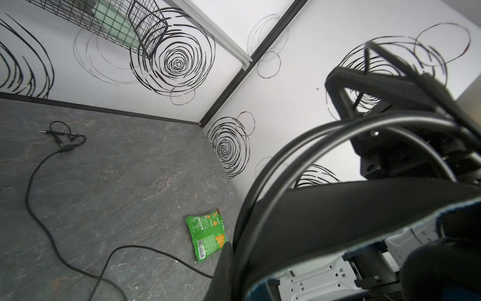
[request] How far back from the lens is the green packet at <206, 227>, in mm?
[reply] About 545 millimeters from the camera.
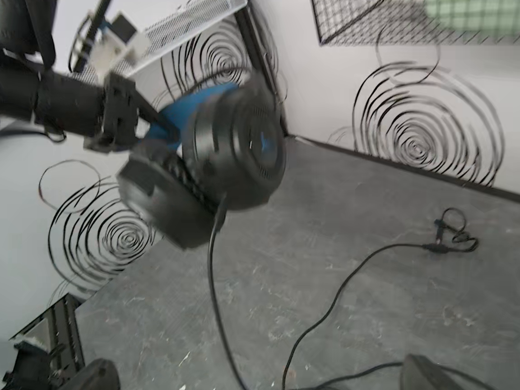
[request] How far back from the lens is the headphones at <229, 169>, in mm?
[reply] About 235 millimeters from the camera.
